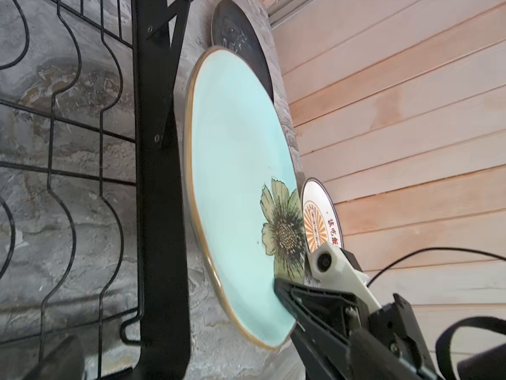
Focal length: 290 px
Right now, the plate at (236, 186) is 4.8 inches from the gripper tips.
